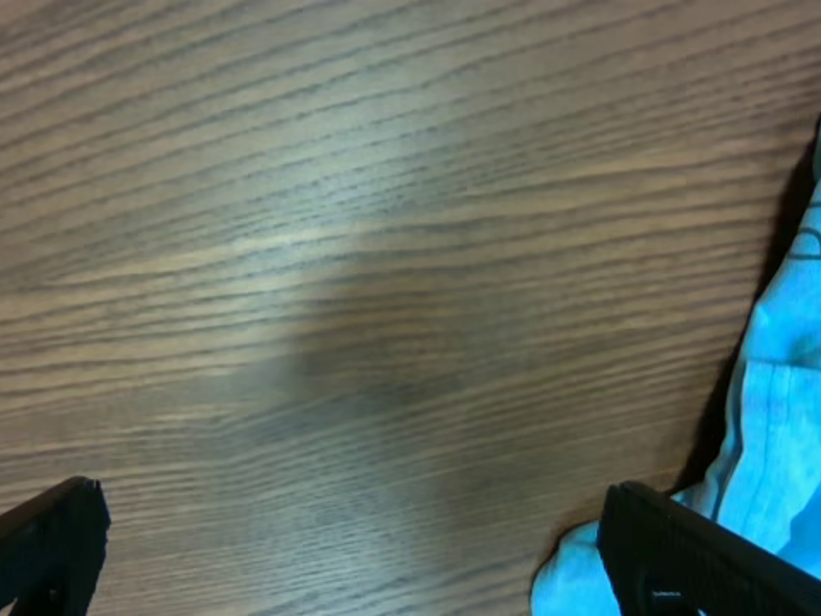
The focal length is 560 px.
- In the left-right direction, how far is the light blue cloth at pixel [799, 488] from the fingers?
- For the light blue cloth at pixel [799, 488]: 0.170 metres right.
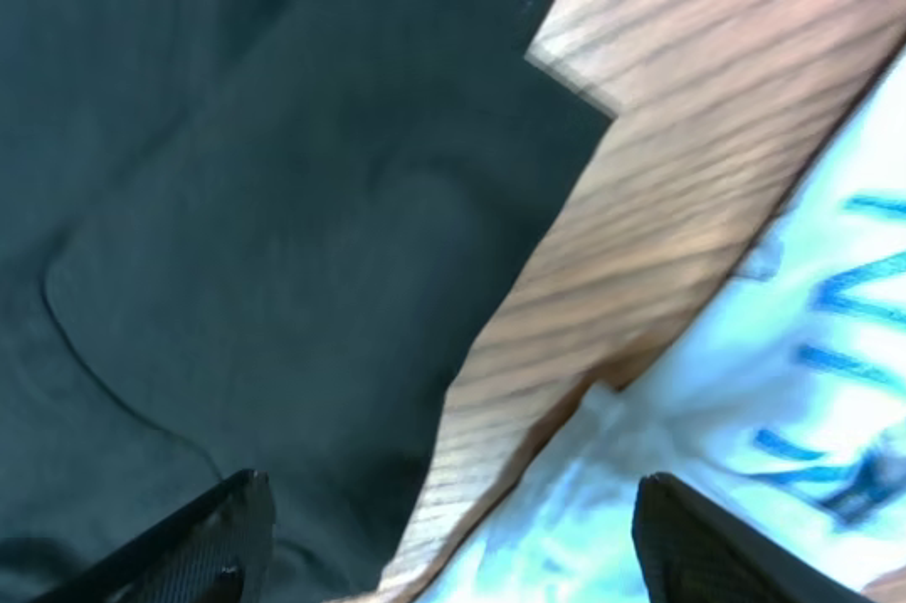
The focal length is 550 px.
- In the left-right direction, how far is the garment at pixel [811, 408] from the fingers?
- For the garment at pixel [811, 408]: 0.101 metres right.
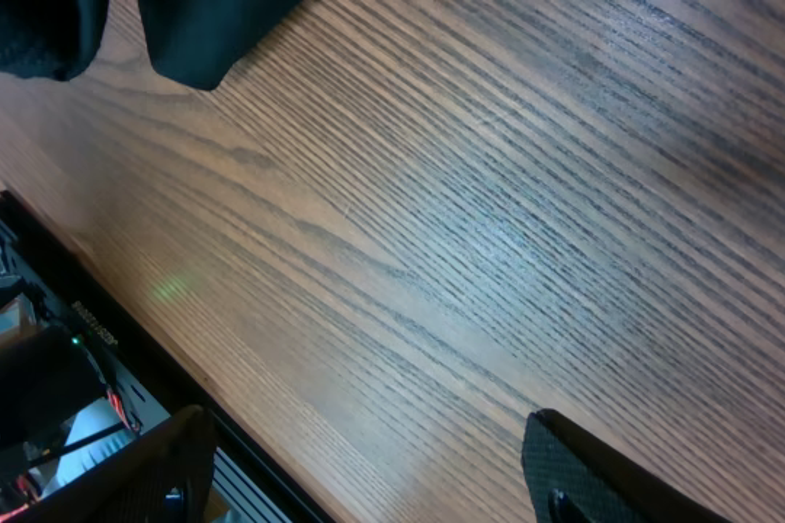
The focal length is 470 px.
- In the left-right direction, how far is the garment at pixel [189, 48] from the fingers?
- For the garment at pixel [189, 48]: 0.069 metres left.
